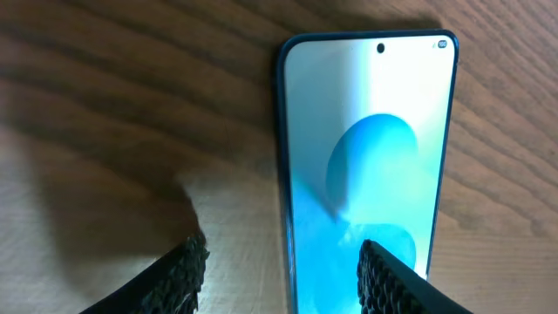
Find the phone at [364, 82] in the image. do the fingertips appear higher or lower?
lower
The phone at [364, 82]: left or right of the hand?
right
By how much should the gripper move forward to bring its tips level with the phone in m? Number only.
0.026
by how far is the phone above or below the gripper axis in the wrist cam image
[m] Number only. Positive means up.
+0.053
